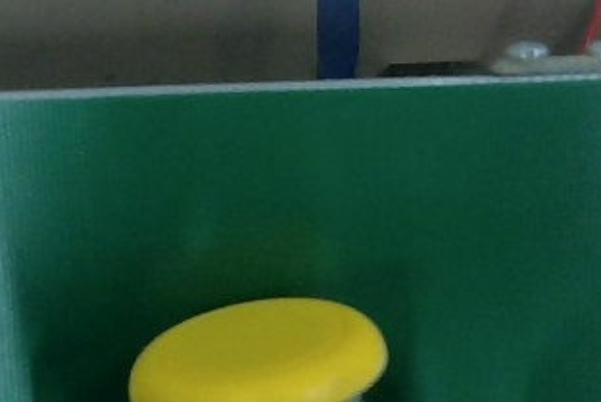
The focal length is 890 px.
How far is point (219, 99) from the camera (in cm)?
15.4
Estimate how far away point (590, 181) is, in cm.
15.5
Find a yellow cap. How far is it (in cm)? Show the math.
Position in the image: (262, 376)
Edges: (132, 396), (386, 357)
Size in the image = sqrt((386 - 132)^2 + (396 - 357)^2) = 257 px
Real size: about 4.0 cm
Depth = focal length * real size / size in the image = 890 * 4.0 / 257 = 13.9 cm
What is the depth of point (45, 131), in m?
0.155
